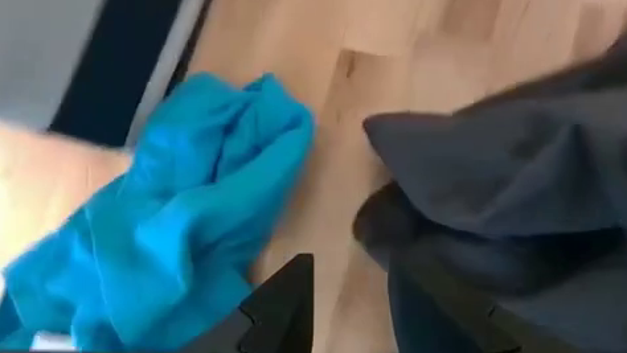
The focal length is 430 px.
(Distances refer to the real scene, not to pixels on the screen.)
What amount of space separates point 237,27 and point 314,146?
10.4cm

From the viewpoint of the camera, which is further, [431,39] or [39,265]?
[431,39]

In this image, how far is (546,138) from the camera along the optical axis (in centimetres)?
16.0

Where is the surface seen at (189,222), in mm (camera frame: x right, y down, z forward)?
(-60, 23, 206)

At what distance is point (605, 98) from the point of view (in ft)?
0.551

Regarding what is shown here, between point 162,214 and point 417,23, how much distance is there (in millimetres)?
193

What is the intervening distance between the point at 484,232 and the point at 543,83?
137 mm

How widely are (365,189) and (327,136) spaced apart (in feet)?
0.138

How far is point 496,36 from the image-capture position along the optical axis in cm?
26.3

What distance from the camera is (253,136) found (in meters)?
0.250

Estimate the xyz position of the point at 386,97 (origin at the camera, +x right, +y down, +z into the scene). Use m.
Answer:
(0.046, -0.049, 0.270)

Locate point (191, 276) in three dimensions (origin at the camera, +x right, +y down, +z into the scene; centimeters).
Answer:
(-6.1, 5.0, 21.0)

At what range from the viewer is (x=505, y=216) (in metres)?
0.150

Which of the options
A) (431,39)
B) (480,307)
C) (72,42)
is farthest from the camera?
(431,39)

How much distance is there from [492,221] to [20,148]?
0.336 m

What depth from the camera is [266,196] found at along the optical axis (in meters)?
0.218

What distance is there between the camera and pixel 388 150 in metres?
0.205

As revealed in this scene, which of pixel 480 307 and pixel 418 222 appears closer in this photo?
pixel 480 307

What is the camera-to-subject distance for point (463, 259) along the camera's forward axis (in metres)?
0.182

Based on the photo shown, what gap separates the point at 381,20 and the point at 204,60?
0.124 meters

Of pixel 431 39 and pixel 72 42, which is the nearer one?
pixel 72 42

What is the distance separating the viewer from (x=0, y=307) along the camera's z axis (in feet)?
0.779

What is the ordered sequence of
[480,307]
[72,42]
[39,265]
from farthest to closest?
[39,265] > [72,42] > [480,307]
